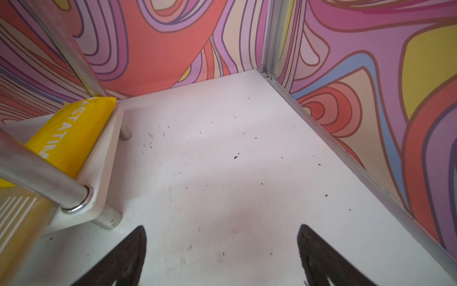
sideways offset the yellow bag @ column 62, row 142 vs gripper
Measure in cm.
left by 18.2 cm
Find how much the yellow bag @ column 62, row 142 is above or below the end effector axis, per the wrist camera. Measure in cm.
up by 0.3 cm
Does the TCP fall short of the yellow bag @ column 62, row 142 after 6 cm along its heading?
yes
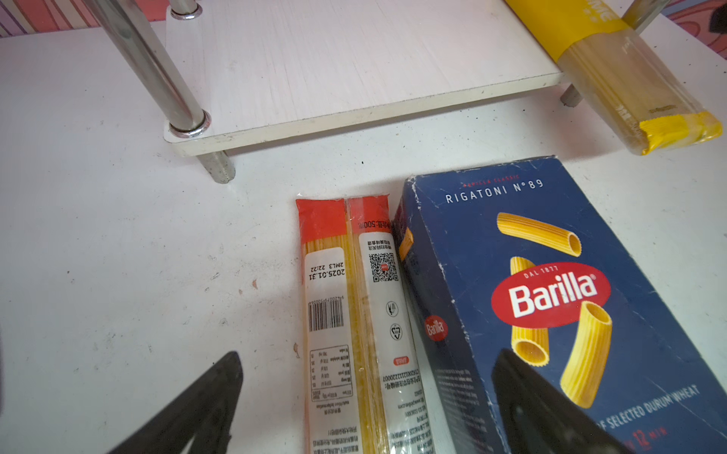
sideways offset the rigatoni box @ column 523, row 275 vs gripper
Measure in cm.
right by 10.6 cm
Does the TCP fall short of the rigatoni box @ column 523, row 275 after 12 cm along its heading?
no
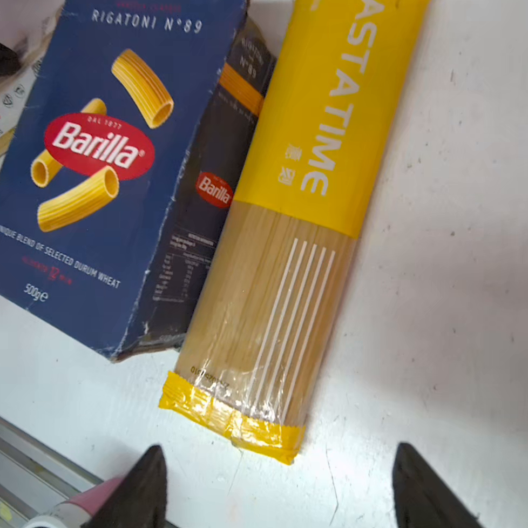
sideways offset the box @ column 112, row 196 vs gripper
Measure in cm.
left by 8.8 cm
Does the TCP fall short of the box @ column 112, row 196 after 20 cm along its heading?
no
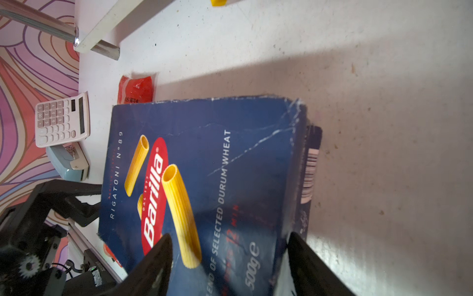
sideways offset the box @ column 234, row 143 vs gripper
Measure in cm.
right by 0.5 cm
